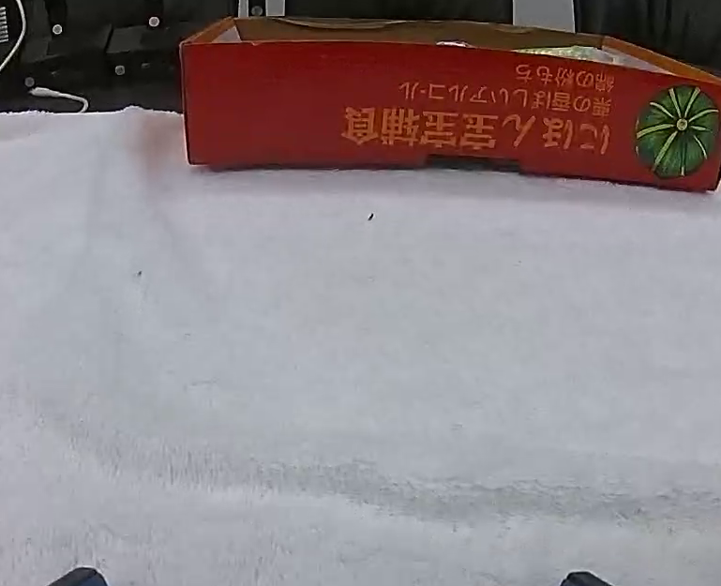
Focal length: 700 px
How far is the white towel near [302, 387] from me, looking through this camera? Round it. Answer: approx. 21 cm
I'd like to know the distance between the white towel near [302, 387] and the red cardboard box near [457, 120]. Round it. Answer: approx. 22 cm
I'd like to know the distance between pixel [694, 44] and pixel [563, 227]. Round it. Answer: approx. 155 cm
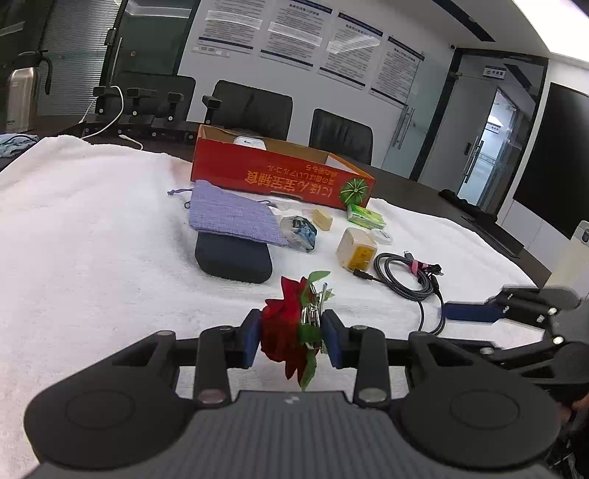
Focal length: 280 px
How far is the red box near [272, 175] from me, looking through this camera? Round it. Answer: approx. 42 cm
I'd like to know the distance between the red box near [272, 175] and the white towel near [92, 240]. Round it. Answer: approx. 28 cm
I'd like to know the distance between pixel [447, 86] and the navy case near [234, 260]. Round it. Answer: approx. 401 cm
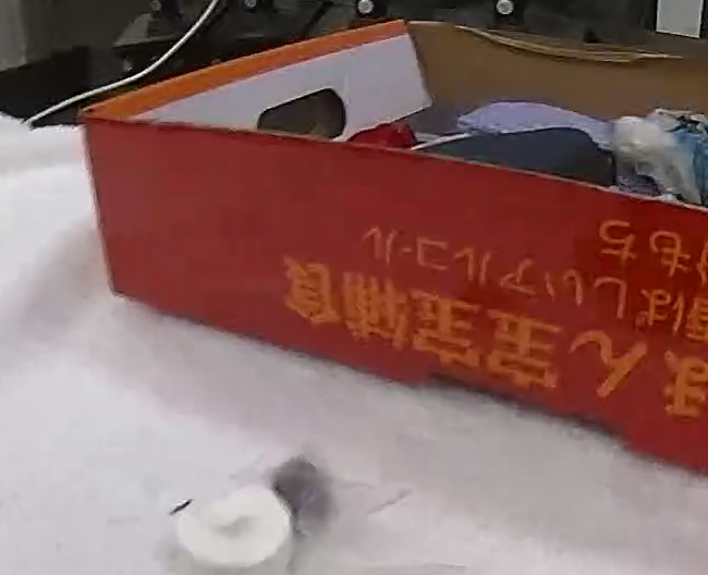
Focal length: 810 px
How far is the red cardboard box near [621, 325] from me, looking through this camera? Round it. Answer: approx. 18 cm
I'd like to know the distance between the white tape roll near [234, 537] and the red cardboard box near [621, 325]. Round it. Answer: approx. 10 cm
I'd like to know the distance between pixel [487, 352] and pixel [141, 241]. Round it. Answer: approx. 13 cm
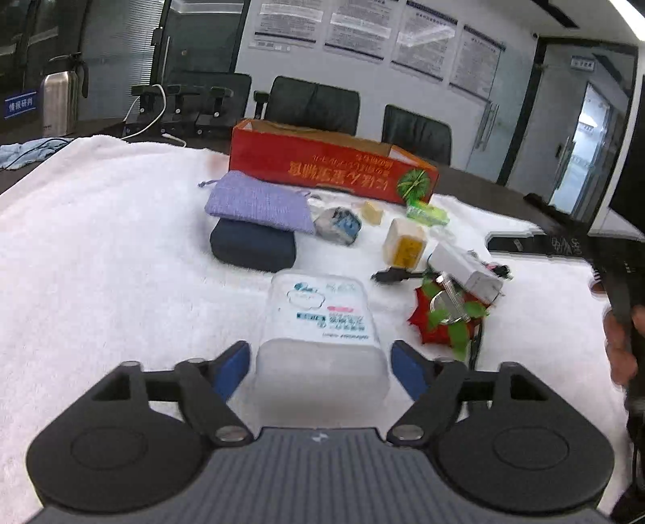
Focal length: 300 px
How far is the white towel near [101, 242] from me, looking through this camera? Round it. Answer: approx. 22 cm
I'd like to know the distance between pixel [133, 486] and pixel [517, 360]. Round it. Answer: approx. 27 cm
I'd like to know the distance between pixel [450, 92] and the red cardboard box near [331, 165]. Round it. Answer: approx. 305 cm
